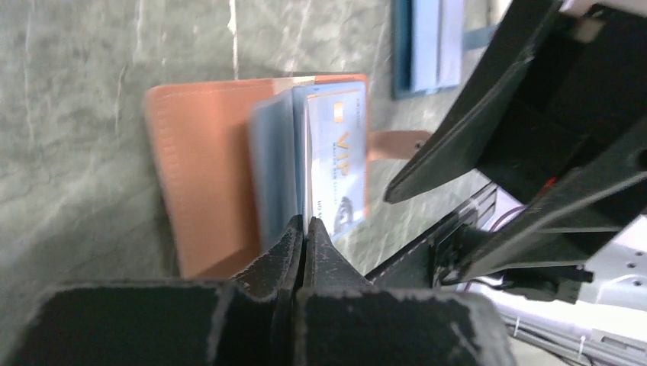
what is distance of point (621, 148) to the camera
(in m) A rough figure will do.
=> 0.13 m.
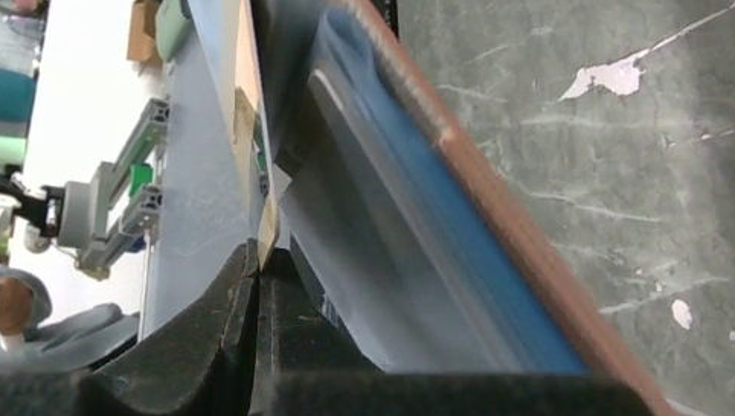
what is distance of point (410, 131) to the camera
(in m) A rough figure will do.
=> 0.10 m.
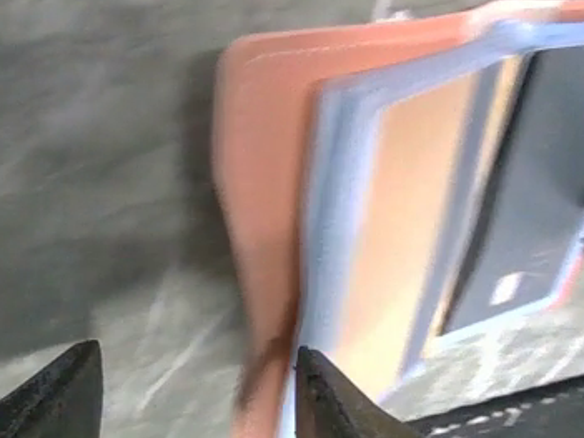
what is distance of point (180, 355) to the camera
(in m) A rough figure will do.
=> 0.17 m.
